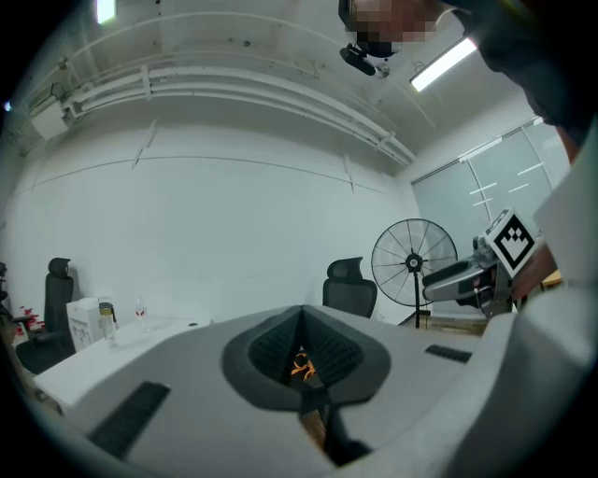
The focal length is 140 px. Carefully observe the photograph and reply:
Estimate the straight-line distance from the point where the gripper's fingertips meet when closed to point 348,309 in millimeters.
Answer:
936

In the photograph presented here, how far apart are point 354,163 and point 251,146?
1496 millimetres

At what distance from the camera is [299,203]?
4.488 feet

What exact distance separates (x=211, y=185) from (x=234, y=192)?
0.218m

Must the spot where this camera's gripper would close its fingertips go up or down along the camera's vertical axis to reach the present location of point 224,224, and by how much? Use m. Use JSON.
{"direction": "up", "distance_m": 0.166}

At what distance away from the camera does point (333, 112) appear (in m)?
1.291

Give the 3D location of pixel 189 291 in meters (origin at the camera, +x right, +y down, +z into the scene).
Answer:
(-0.802, 0.393, 0.848)

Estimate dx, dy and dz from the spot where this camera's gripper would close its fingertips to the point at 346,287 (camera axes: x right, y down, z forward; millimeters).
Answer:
(332, 293, 833)

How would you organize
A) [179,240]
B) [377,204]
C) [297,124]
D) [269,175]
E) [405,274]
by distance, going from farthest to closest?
[377,204]
[297,124]
[269,175]
[405,274]
[179,240]

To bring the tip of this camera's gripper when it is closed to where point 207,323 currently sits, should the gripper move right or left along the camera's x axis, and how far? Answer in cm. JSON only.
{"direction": "left", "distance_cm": 62.7}

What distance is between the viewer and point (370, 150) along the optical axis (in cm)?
227.4

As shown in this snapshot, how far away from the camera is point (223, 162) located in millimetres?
1138

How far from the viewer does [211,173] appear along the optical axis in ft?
3.536

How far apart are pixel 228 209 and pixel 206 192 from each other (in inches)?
9.89

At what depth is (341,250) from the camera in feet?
4.781

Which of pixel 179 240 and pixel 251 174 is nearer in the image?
pixel 179 240

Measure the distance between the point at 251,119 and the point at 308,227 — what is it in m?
1.518

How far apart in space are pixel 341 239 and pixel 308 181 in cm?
72.7

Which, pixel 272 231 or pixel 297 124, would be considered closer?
pixel 272 231

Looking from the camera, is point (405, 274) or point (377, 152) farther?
point (377, 152)

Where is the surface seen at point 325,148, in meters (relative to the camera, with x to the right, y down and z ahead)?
(0.375, -1.236, 1.729)

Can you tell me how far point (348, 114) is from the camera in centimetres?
127.0

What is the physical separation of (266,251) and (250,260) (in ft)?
0.495

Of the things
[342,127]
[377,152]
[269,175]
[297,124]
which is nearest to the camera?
[269,175]

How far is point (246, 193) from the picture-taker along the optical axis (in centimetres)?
117.3

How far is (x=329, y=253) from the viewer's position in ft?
4.556

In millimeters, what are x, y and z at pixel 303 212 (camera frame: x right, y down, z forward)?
(48, -257, 1365)
